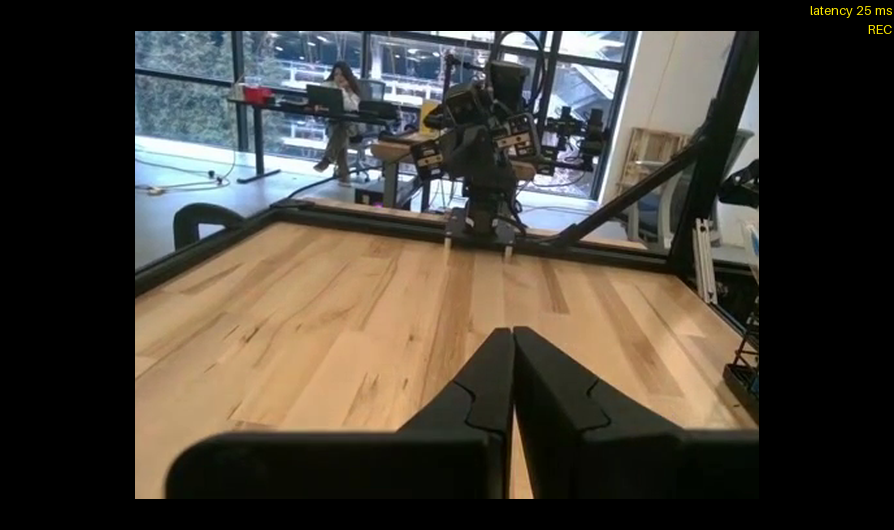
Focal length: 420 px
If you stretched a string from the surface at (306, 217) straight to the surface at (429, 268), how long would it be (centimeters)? 27.8 cm.
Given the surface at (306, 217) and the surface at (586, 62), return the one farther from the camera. The surface at (586, 62).
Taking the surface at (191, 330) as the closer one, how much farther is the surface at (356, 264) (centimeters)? 20.4 cm.
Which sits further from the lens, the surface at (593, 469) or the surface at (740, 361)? The surface at (740, 361).
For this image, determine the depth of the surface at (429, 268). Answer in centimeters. 64.3 cm.
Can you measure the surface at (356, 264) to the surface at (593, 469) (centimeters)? 59.8 cm.
